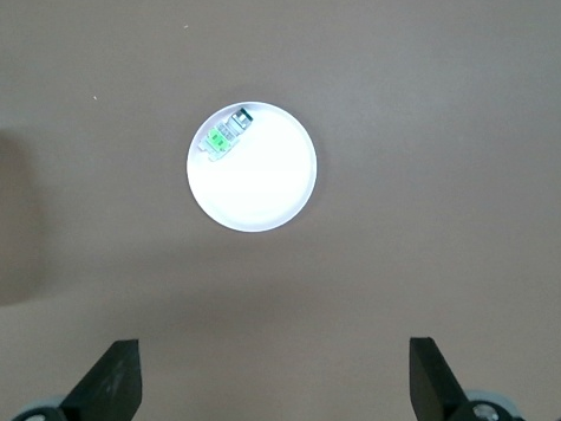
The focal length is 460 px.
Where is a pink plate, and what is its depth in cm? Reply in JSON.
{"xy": [267, 189], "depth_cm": 66.4}
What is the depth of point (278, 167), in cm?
66.3
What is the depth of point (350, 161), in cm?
67.3
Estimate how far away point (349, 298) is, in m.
0.680
